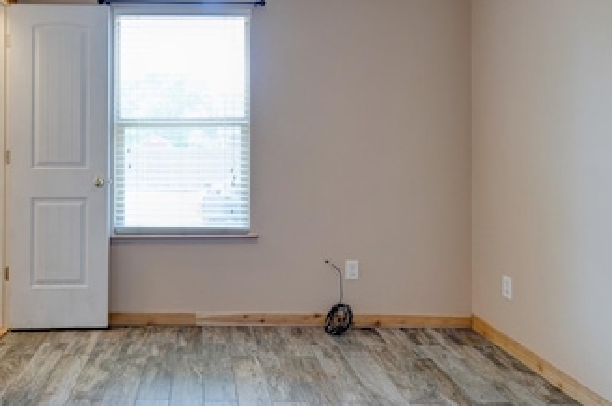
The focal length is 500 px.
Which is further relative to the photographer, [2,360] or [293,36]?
[293,36]

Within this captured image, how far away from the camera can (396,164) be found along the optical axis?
11.9 feet

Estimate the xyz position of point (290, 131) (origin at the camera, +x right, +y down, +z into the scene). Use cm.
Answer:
(-12, -50, 343)

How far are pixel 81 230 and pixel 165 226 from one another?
552mm

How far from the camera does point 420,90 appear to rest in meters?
3.58

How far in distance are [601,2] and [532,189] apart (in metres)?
1.04

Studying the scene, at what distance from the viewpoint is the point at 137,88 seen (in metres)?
3.18

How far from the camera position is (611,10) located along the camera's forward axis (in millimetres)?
2514

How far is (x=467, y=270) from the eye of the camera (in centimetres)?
380

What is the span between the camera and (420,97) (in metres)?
3.59

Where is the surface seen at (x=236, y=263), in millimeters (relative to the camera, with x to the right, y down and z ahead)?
(-493, 392, 3464)

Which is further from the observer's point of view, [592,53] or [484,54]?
[484,54]

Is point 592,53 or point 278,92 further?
point 278,92

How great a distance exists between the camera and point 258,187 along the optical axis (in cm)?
343

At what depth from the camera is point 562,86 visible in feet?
9.39

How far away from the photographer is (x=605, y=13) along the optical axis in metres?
2.55

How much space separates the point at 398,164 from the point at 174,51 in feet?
5.58

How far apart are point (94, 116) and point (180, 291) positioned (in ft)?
4.27

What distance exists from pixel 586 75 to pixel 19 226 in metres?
3.25

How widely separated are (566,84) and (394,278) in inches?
62.3

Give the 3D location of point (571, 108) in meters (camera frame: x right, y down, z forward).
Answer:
(1.29, -0.50, 2.82)
